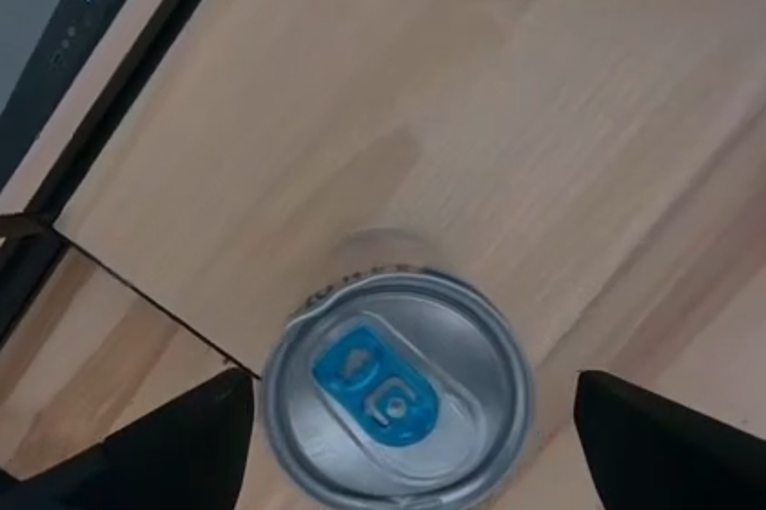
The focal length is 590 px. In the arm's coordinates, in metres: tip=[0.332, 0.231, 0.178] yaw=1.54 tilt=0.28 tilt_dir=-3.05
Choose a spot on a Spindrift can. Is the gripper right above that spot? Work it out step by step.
Spindrift can: at (396, 382)
Where the gripper would land: (419, 392)
Error right in the image: about -0.005 m
Error up in the image: about 0.002 m
Image right, in the arm's axes = (cos(yaw), sin(yaw)) = (cos(1.54), sin(1.54)) = (0.031, 1.000)
Image up, in the arm's axes = (-sin(yaw), cos(yaw)) = (-1.000, 0.031)
Move = error right * image right + error up * image up = -0.005 * (0.031, 1.000) + 0.002 * (-1.000, 0.031) = (-0.002, -0.005) m
Goal = tip + move = (0.332, 0.231) + (-0.002, -0.005) = (0.330, 0.226) m
Distance to move = sqrt((-0.002)^2 + (-0.005)^2) = 0.005 m
Lined up (within 0.02 m)? 0.005 < 0.02, so yes
